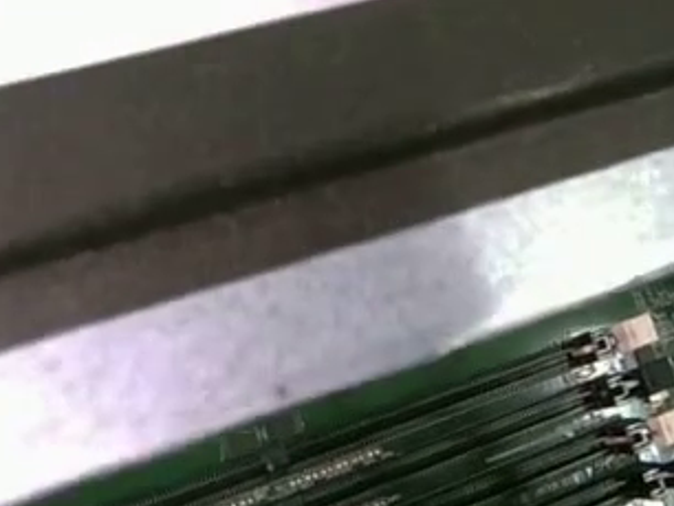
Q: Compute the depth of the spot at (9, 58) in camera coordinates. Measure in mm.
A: 222 millimetres.
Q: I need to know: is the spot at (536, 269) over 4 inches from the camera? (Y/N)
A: N.
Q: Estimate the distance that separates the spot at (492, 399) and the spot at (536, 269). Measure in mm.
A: 150 millimetres.
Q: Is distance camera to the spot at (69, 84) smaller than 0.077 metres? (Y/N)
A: Y.
